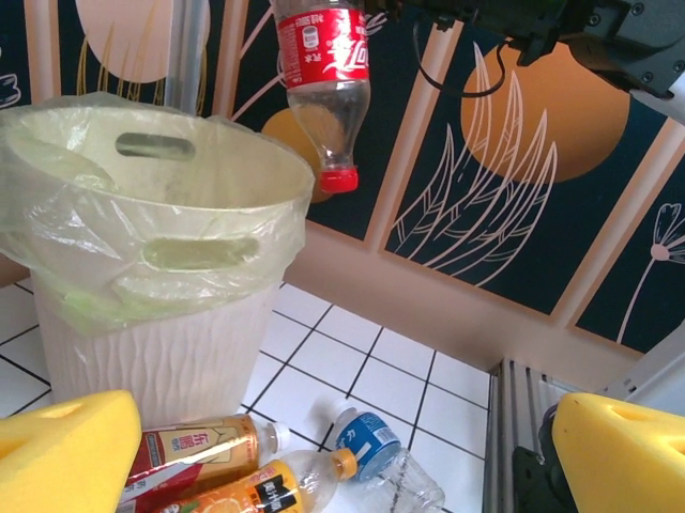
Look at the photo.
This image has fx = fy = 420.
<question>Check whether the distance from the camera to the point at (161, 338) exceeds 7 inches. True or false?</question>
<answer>true</answer>
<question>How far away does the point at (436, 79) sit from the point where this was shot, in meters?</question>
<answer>0.654 meters</answer>
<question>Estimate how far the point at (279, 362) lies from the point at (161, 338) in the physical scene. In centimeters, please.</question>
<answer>28.5 centimeters</answer>
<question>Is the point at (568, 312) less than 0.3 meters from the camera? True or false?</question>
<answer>false</answer>
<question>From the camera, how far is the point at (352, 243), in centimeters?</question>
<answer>80.0 centimeters</answer>
